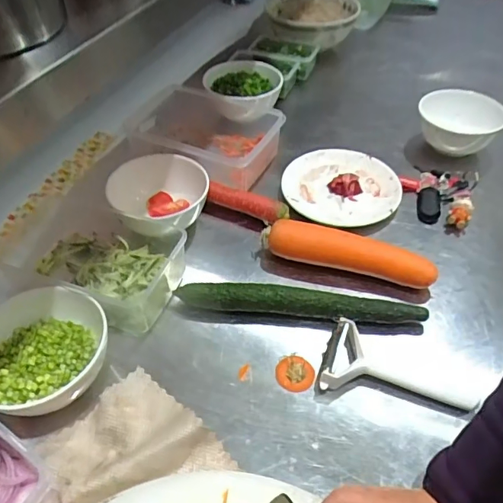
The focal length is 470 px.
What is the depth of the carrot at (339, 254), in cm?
59.4
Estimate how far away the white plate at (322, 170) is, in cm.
70.0
